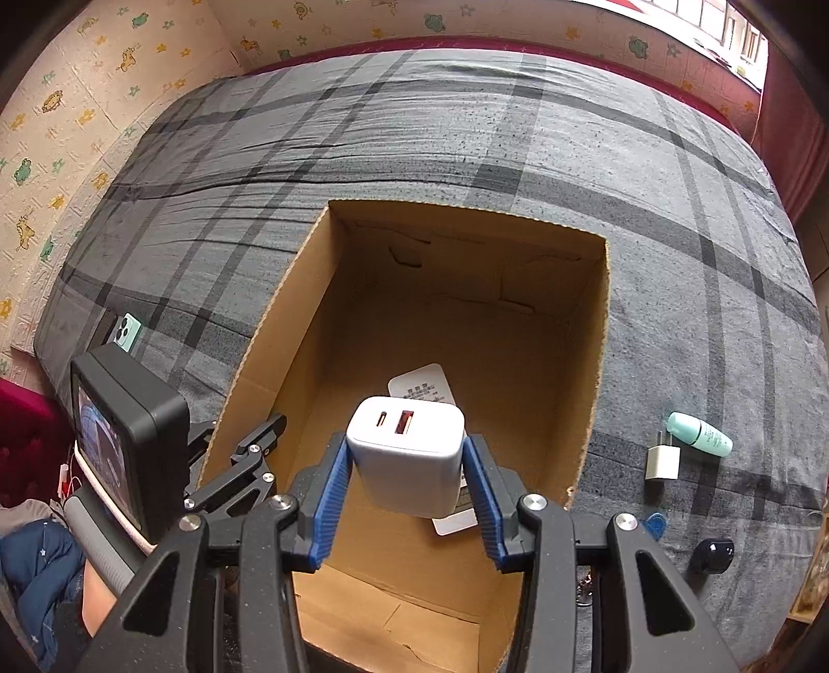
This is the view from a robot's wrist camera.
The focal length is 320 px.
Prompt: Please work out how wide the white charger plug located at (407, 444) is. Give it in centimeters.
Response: 3.8 cm

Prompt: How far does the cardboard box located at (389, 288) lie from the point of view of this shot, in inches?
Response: 12.6 in

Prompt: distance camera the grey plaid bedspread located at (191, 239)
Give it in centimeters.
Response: 43.0 cm

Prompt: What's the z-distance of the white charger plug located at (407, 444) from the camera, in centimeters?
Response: 10.4 cm

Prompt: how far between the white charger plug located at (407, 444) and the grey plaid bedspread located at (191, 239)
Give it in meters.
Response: 0.549 m

